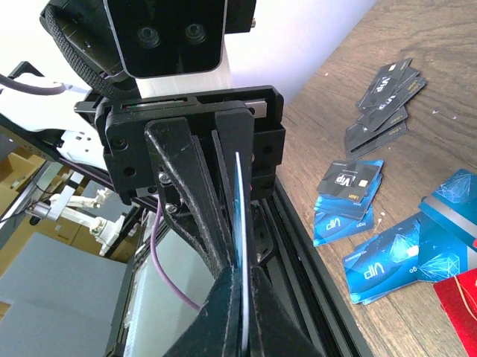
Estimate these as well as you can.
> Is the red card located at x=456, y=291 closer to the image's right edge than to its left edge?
yes
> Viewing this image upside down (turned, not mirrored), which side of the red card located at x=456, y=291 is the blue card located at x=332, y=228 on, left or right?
right
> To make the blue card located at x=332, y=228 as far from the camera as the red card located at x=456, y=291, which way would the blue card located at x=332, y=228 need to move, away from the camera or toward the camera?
toward the camera
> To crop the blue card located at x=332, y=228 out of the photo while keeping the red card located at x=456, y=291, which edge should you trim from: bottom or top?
top
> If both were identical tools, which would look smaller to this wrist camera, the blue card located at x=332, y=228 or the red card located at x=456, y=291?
the blue card
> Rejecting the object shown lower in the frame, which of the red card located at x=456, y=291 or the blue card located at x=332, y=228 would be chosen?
the blue card
